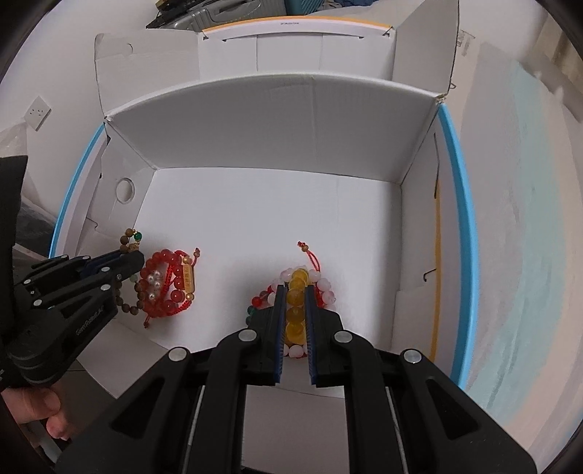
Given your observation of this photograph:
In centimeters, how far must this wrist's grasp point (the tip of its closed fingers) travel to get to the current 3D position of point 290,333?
2.0

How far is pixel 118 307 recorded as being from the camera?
215 millimetres

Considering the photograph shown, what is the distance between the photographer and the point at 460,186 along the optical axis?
0.320ft

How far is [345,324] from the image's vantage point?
0.189m

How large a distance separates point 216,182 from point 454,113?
0.393 metres

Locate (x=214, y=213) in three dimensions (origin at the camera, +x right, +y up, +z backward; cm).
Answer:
(-9.3, 2.7, -23.7)

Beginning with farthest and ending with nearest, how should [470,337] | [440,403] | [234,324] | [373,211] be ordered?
[373,211], [234,324], [470,337], [440,403]

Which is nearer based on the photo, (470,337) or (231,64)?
(470,337)

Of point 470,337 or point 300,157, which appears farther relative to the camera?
point 300,157

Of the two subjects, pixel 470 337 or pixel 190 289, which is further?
pixel 190 289

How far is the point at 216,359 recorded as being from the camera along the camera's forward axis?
0.063m

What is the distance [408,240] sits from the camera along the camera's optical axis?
0.184m

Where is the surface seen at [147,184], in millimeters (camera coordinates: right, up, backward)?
(-213, 77, -262)

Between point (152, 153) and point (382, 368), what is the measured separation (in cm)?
31.8

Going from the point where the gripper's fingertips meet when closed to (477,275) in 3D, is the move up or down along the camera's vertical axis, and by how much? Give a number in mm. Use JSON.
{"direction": "up", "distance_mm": 19}

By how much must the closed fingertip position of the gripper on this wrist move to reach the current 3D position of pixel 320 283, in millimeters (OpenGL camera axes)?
(19, -3, -61)

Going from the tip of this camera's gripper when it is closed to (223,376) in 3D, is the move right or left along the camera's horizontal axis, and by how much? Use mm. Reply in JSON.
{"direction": "left", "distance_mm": 23}

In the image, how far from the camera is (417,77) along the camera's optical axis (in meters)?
0.164

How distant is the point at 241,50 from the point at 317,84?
0.932 ft

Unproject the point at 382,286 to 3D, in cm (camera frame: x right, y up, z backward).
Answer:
(7.9, -4.5, -19.6)

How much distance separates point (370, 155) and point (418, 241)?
0.302 ft

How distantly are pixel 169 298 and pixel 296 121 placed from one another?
0.218 metres

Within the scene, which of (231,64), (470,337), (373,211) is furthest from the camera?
(231,64)

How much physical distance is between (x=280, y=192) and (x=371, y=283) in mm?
131

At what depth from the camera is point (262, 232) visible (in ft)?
0.735

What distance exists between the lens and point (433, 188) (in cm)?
13.5

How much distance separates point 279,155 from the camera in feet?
0.724
